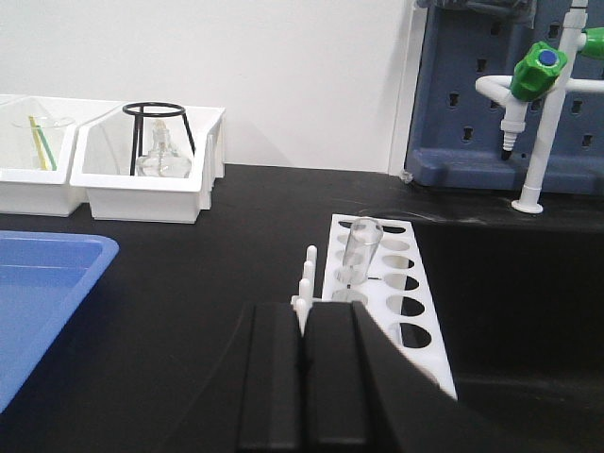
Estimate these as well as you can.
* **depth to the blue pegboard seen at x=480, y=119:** 0.782 m
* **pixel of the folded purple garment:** Folded purple garment not visible
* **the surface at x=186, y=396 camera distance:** 0.337 m
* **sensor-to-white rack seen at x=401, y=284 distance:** 0.314 m
